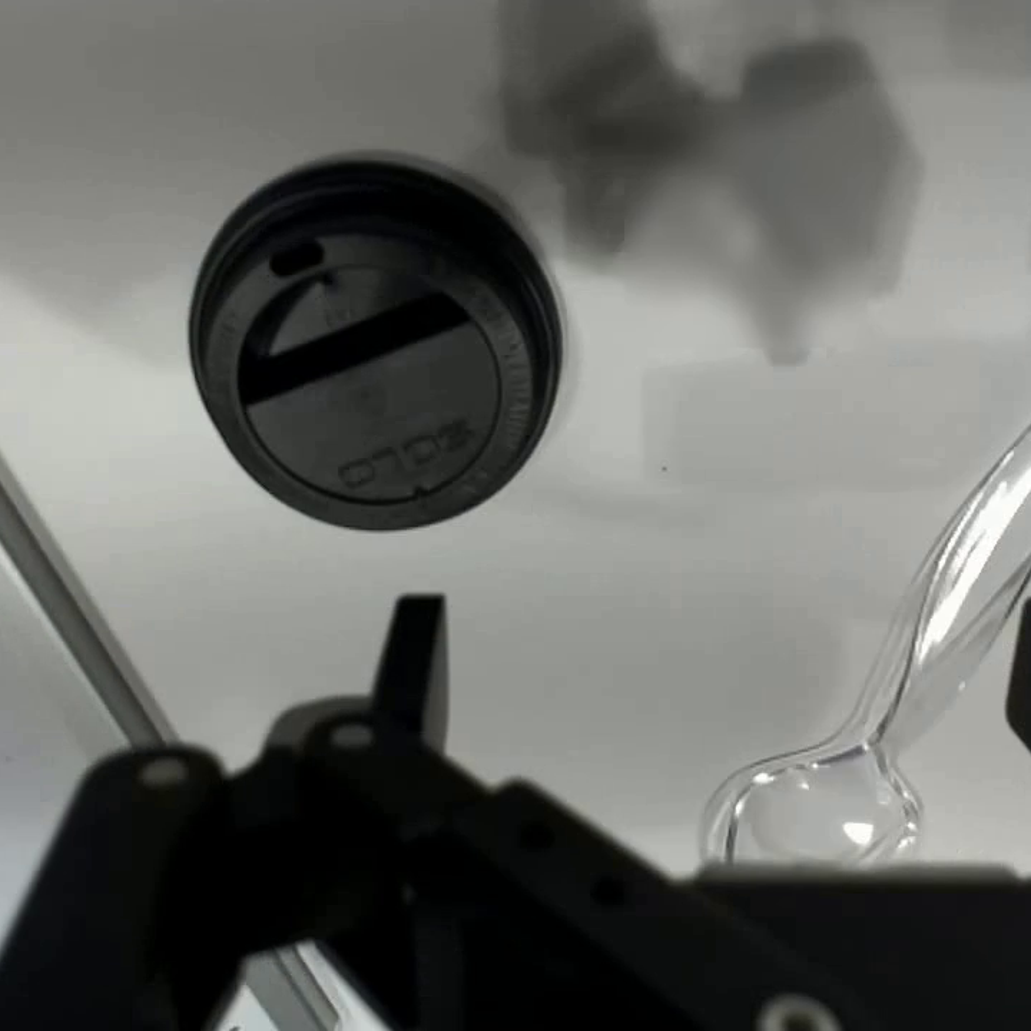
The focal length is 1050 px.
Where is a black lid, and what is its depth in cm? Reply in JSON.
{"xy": [371, 310], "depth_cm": 20.5}
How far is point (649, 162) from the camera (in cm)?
21.0
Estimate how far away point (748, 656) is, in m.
0.277
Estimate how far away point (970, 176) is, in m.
0.214
